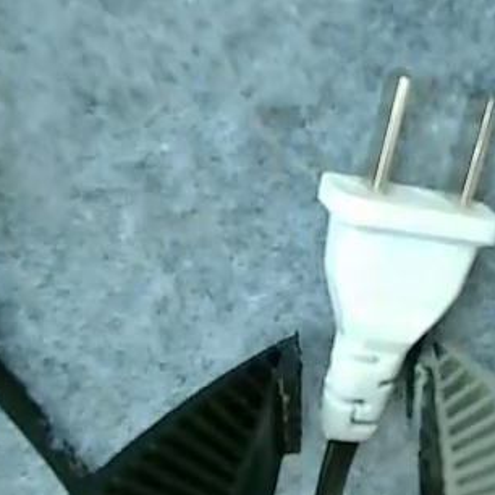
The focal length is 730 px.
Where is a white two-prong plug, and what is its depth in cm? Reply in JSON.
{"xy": [400, 249], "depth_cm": 10.1}
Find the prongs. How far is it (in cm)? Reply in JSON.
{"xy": [390, 126], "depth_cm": 10.0}
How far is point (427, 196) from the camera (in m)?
0.103
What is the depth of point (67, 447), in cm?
13.4
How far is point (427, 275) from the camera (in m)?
0.104
